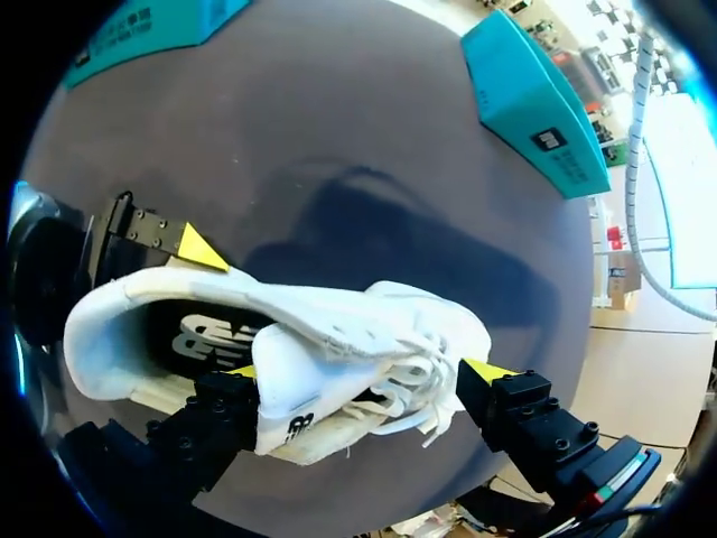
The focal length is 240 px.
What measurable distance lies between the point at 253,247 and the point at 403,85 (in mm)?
257

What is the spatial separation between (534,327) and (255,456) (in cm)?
42.6

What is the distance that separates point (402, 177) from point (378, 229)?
0.062 m

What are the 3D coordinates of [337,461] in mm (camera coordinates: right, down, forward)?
(-37, 188, 183)

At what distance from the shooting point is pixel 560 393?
1.393 ft

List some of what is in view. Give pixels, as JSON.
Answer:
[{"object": "tongue", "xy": [280, 382]}]

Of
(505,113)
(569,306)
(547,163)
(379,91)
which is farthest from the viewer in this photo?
(569,306)

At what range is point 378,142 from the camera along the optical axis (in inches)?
8.10

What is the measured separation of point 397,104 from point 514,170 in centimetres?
22.4

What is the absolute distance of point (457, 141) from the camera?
0.252 meters

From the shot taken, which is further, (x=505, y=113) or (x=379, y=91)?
(x=505, y=113)

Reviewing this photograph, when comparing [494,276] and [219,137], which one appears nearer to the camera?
[219,137]

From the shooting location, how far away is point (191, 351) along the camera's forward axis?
0.106 m

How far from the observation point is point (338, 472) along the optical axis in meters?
0.182

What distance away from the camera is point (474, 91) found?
0.283 m

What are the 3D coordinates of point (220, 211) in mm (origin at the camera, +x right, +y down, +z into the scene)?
(-118, -49, 149)

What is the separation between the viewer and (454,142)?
9.82 inches

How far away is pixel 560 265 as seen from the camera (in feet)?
1.242
